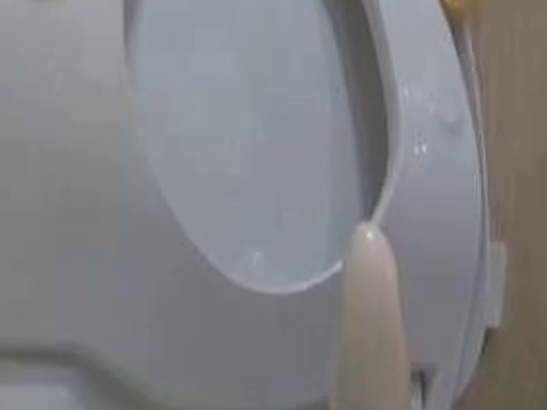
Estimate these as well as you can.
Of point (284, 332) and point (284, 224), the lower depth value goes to point (284, 332).
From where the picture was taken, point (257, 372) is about 16.5 inches away.
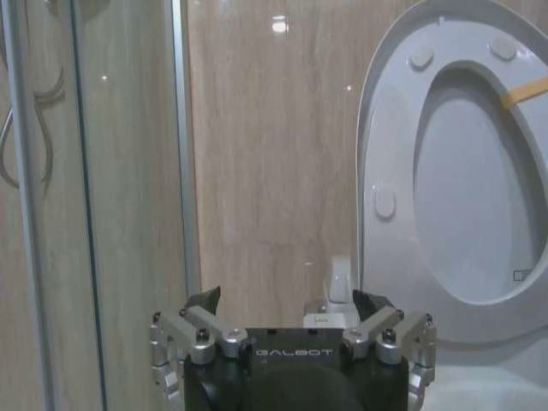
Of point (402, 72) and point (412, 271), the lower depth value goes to point (412, 271).
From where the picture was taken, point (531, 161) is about 18.2 inches away.
